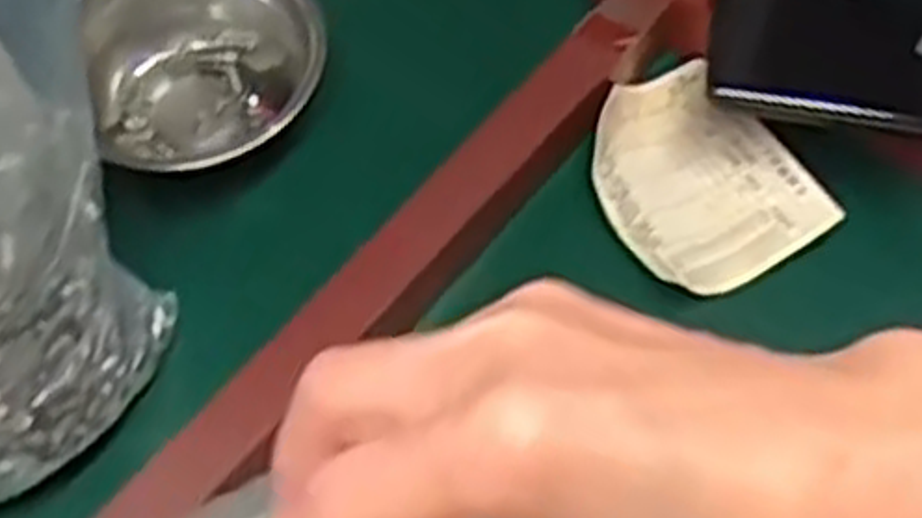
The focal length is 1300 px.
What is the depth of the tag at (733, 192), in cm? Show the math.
Endpoints: (614, 84), (785, 262)
Actual size: about 11.0 cm
Size in pixels = sqrt((785 - 614)^2 + (262 - 84)^2) = 247 px
Depth = focal length * actual size / size in pixels = 1300 * 11.0 / 247 = 57.9 cm
